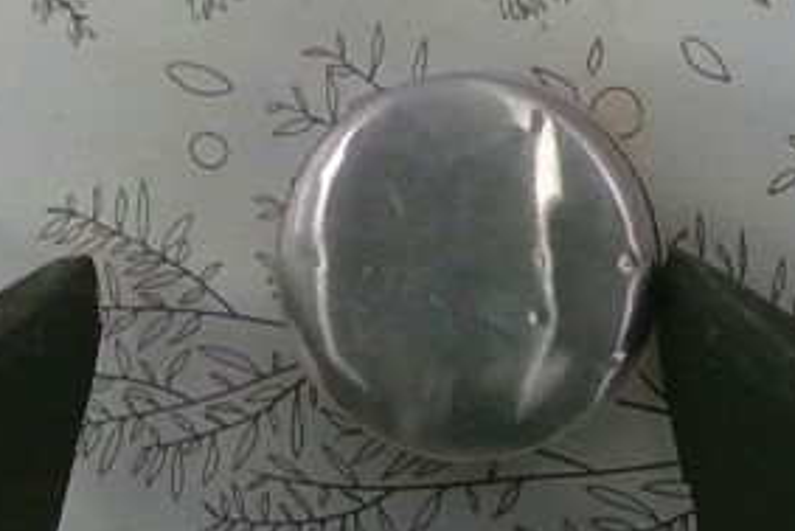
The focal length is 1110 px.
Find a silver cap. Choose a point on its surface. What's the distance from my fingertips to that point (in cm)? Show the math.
Where the fingertips would meet: at (375, 286), depth ≈ 14.9 cm
Silver cap: at (462, 265), depth ≈ 14.6 cm
Forward = object depth - fingertip depth = 14.6 - 14.9 = -0.3 cm
Right of the fingertips ≈ 1.1 cm
Down from the fingertips ≈ -0.3 cm
Distance = √(forward² + right² + down²) = √((-0.3)² + 1.1² + (-0.3)²) = 1.2 cm
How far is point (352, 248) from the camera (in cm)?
15.1
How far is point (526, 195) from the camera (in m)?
0.145
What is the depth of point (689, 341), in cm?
13.5
